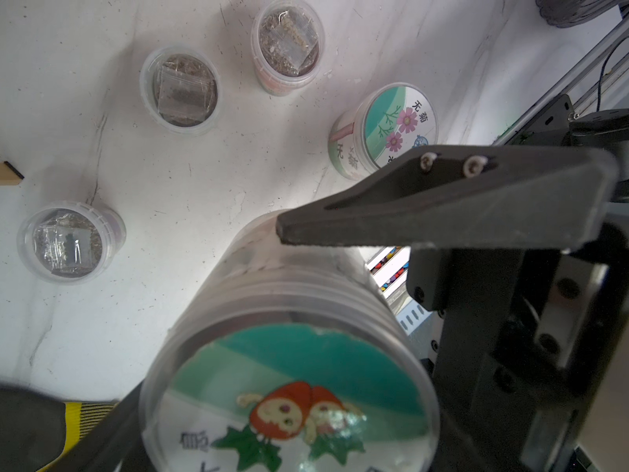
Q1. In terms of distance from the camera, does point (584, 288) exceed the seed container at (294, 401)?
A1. Yes.

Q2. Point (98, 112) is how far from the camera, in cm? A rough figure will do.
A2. About 25 cm.

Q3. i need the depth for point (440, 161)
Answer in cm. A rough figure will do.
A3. About 10 cm.

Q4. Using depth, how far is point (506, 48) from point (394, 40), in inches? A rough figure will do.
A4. About 7 in.

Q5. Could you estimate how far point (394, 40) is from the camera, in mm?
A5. About 335 mm.

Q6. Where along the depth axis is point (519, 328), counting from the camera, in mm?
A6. About 109 mm.

